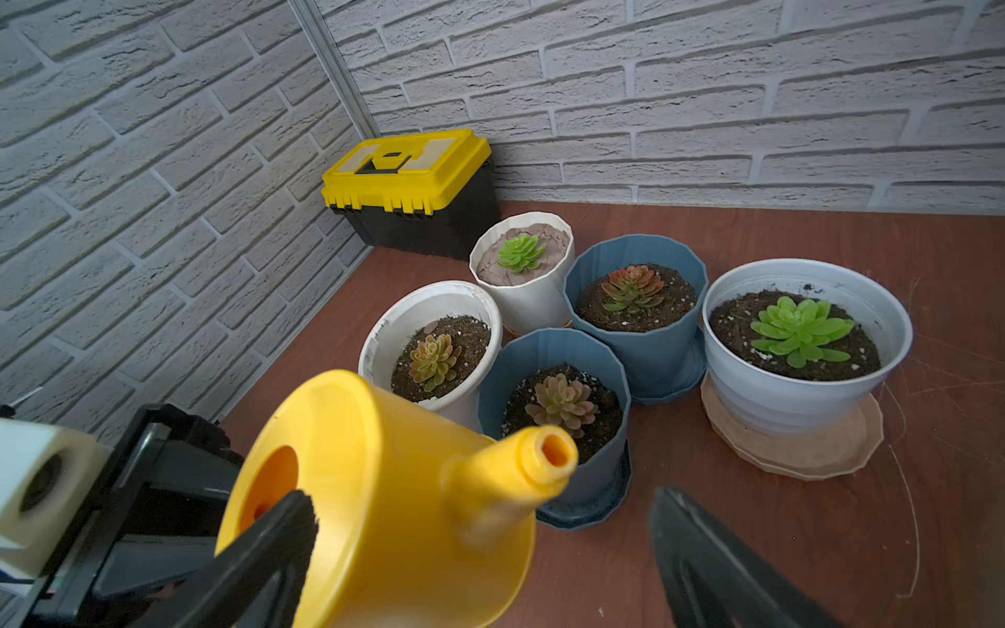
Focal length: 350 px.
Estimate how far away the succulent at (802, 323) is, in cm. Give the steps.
Real size ~ 5.4 cm
Edges: (797, 367), (805, 299)
Apparent size = sqrt((805 - 797)**2 + (367 - 299)**2) = 68 px
Depth = focal length * real size / apparent size = 350 * 5.4 / 68 = 27.8 cm
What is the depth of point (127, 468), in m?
0.180
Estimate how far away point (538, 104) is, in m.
0.618
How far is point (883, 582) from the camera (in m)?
0.267
